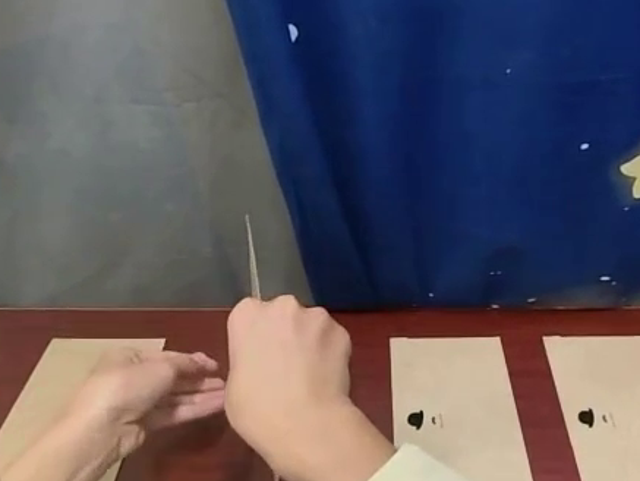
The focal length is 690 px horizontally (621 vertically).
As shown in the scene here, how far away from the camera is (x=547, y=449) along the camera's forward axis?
56.2cm

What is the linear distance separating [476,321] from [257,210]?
0.842 ft

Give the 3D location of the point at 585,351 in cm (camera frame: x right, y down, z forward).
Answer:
(25.8, 11.9, 65.1)

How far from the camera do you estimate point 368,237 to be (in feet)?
2.070

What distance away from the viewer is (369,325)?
70.0 cm

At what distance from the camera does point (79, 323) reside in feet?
2.309

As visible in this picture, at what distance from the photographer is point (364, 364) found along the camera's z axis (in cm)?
65.0

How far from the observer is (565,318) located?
69.0 cm

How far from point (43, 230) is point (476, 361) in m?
0.424

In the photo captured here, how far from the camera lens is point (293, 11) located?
1.623 ft

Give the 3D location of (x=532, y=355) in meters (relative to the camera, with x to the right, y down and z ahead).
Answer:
(0.205, 0.124, 0.652)

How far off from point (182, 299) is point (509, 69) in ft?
1.329

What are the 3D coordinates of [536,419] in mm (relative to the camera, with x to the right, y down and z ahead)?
(188, 173, 588)

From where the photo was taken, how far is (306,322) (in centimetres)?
40.2

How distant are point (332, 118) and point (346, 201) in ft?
0.296

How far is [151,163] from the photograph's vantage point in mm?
602
